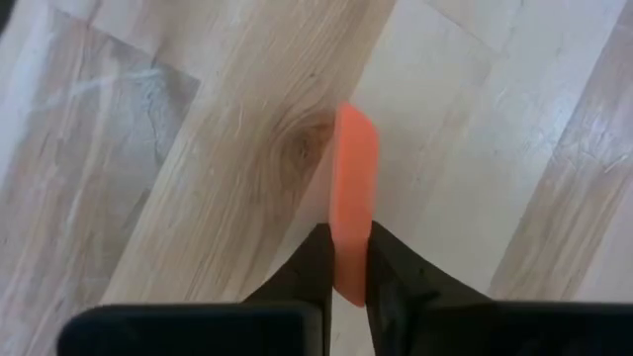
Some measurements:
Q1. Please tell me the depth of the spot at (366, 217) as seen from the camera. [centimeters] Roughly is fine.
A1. about 9 centimeters

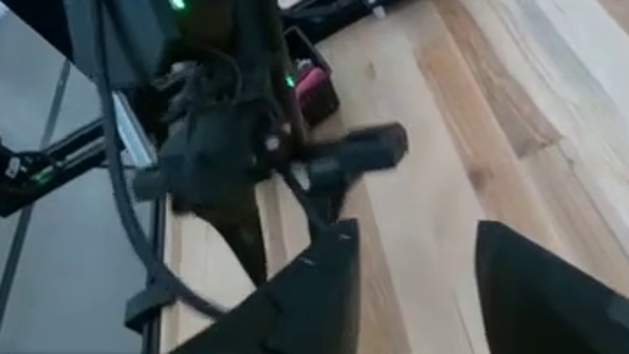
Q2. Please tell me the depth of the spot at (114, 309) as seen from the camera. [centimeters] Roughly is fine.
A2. about 203 centimeters

